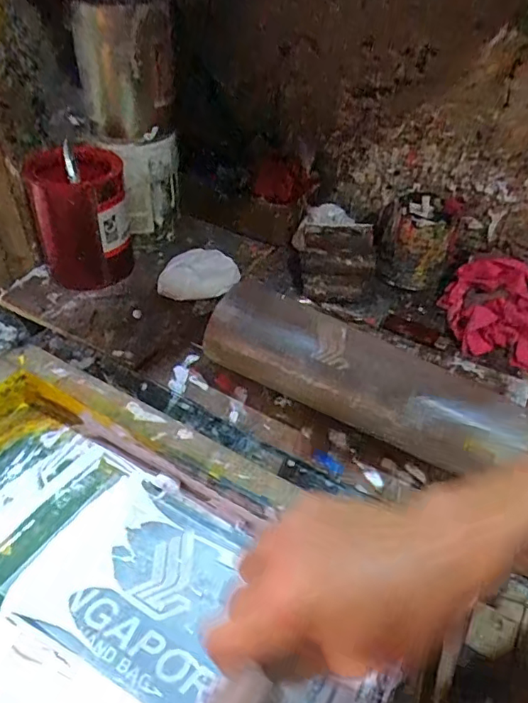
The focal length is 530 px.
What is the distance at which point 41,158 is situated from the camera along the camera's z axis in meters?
0.612

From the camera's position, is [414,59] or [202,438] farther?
[414,59]

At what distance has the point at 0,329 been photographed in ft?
1.682

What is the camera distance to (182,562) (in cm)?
41.3

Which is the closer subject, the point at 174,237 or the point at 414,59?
the point at 414,59

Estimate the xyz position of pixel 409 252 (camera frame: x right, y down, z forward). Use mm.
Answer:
(181, -123, 666)

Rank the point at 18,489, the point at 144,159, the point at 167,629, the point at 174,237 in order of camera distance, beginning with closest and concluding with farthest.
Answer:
the point at 167,629 → the point at 18,489 → the point at 144,159 → the point at 174,237

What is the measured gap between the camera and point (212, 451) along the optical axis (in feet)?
1.453

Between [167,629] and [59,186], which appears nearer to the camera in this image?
[167,629]

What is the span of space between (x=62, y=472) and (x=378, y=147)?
524 mm

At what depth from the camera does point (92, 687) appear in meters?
0.351

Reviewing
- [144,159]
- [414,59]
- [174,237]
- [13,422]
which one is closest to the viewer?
[13,422]

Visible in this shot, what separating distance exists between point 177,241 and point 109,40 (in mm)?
239

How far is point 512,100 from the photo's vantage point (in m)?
0.569

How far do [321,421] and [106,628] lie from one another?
0.861 feet

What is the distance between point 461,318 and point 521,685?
1.222ft

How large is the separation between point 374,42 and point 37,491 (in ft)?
1.785

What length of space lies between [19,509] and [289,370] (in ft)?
0.857

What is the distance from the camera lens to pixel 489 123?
1.966 ft

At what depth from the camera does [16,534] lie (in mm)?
419

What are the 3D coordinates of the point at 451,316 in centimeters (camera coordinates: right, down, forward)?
(22.2, -4.2, 63.3)

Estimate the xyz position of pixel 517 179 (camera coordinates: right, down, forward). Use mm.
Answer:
(301, -204, 633)

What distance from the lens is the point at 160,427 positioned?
457mm
